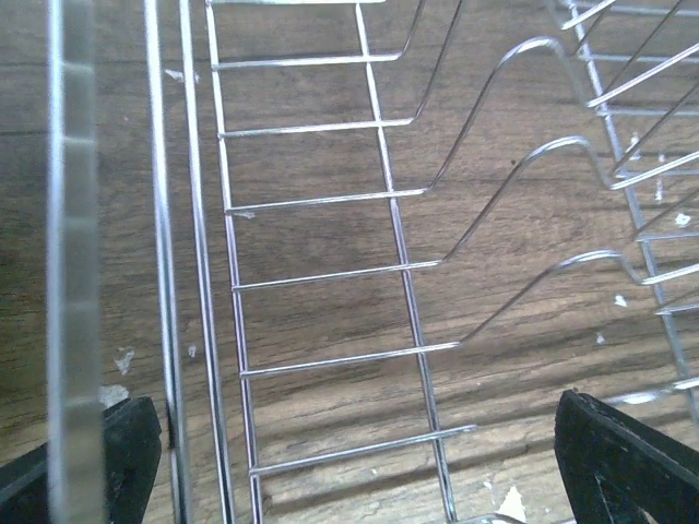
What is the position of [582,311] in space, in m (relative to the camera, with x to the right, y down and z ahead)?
(0.108, 0.022, 0.201)

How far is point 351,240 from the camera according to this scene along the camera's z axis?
18.8 cm

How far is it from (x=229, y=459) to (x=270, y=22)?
197 millimetres

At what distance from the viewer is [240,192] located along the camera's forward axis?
0.184 metres

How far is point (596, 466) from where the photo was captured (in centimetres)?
7.9

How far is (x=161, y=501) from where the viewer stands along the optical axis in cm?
15.3

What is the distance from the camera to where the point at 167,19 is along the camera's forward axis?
0.647ft

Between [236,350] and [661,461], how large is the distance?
0.141 metres

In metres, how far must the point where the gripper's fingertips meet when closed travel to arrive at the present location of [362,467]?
0.085

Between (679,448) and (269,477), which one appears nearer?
(679,448)

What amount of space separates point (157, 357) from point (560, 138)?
0.712 feet

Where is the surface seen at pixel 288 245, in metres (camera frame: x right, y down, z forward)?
(-0.028, -0.009, 0.183)

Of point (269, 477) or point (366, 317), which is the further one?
point (366, 317)

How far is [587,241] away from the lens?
0.691 feet

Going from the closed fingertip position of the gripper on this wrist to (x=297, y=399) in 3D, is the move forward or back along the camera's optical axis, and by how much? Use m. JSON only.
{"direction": "forward", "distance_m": 0.074}

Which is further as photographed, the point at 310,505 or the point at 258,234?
the point at 258,234

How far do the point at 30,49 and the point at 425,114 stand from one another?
0.583 feet

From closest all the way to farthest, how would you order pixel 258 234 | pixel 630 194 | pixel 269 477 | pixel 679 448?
pixel 679 448, pixel 269 477, pixel 258 234, pixel 630 194

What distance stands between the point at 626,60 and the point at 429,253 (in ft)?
0.571

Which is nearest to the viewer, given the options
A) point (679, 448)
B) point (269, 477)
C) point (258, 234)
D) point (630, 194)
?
point (679, 448)

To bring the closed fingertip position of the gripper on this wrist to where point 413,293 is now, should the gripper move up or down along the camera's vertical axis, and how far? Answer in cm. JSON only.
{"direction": "up", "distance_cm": 2.3}

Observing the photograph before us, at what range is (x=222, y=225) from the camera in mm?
180

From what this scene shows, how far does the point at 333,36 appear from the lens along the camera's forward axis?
8.32 inches

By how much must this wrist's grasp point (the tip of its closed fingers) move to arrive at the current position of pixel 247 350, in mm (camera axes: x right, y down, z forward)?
(-43, -1, 75)

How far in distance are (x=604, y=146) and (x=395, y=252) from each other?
13.4 centimetres

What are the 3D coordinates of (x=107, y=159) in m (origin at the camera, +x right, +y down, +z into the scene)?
(-0.103, -0.044, 0.177)

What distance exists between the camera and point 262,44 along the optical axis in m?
0.203
